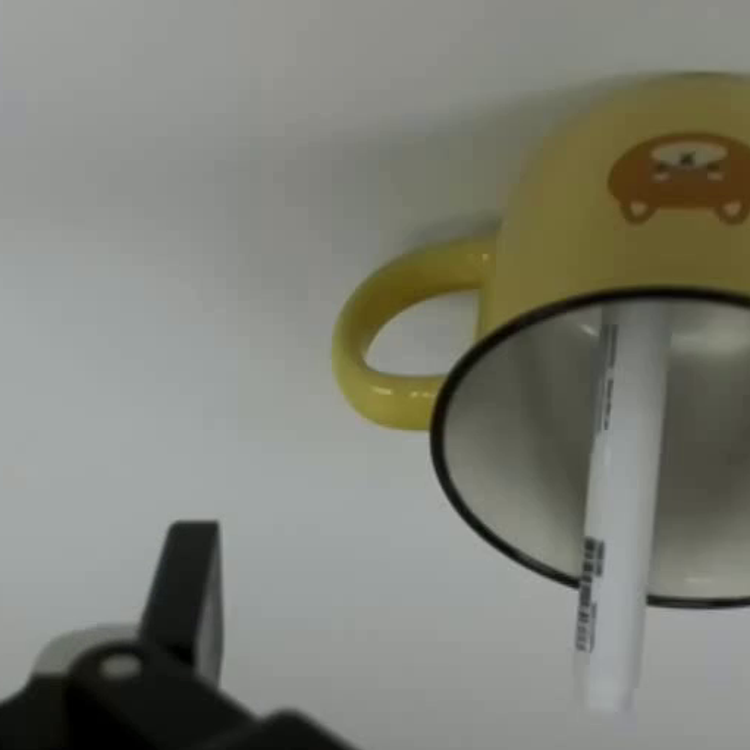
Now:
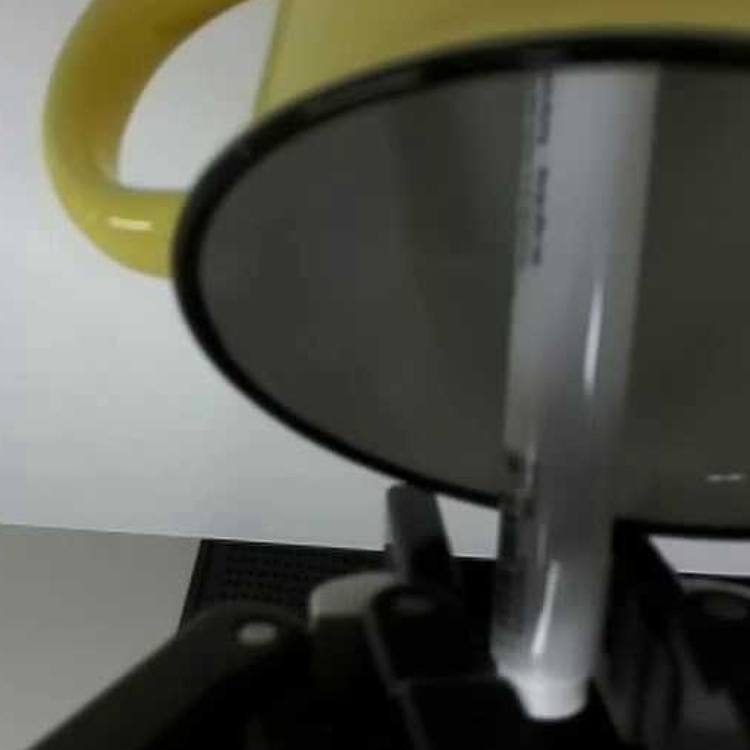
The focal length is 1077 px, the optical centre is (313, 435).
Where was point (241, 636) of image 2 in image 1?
on the gripper
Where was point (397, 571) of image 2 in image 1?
on the gripper
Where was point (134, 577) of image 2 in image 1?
out of view
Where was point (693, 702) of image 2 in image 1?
on the gripper
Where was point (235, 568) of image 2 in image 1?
out of view
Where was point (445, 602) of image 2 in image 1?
on the gripper
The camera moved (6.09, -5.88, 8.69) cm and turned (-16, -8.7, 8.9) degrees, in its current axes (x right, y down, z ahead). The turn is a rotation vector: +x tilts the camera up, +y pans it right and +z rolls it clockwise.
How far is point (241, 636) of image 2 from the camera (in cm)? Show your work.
Match in image 1: it moves with the camera, so can't triangulate
Depth ≈ 11.9 cm
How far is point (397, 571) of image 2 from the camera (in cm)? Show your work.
Match in image 1: it moves with the camera, so can't triangulate
Depth ≈ 14.9 cm
